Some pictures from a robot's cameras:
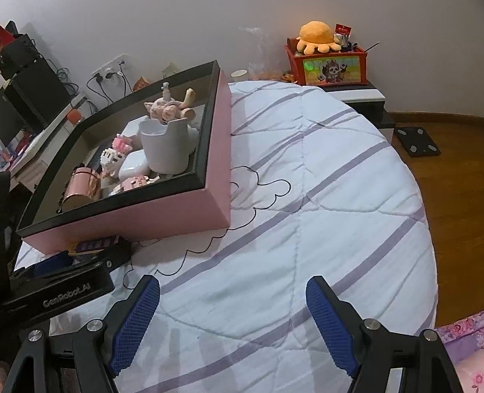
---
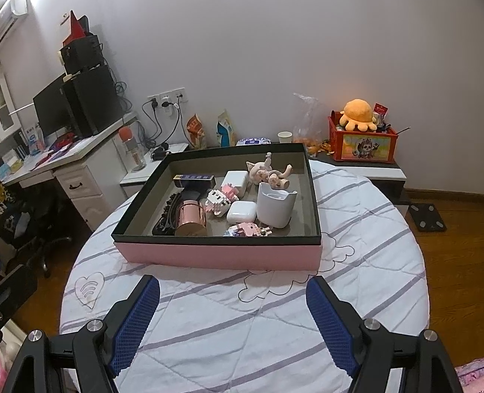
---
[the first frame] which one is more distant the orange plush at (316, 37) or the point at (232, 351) The orange plush at (316, 37), it's more distant.
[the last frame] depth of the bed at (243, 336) Roughly 208mm.
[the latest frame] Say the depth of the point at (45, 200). 1315mm, roughly.
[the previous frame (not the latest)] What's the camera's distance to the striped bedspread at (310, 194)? Estimated at 171mm.
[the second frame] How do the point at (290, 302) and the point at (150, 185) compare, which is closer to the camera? Going with the point at (290, 302).
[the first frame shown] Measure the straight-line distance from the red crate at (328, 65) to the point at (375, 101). Around 240mm, point to point.
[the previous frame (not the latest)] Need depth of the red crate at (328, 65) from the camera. Maybe 787mm.
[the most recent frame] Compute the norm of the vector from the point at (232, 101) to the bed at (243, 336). Approximately 1185mm.
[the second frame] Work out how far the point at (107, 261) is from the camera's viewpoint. Somewhere near 318mm.
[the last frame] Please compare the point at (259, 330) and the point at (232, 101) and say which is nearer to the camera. The point at (259, 330) is the nearer one.
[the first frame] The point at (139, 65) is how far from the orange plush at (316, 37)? Somewhere around 866mm.
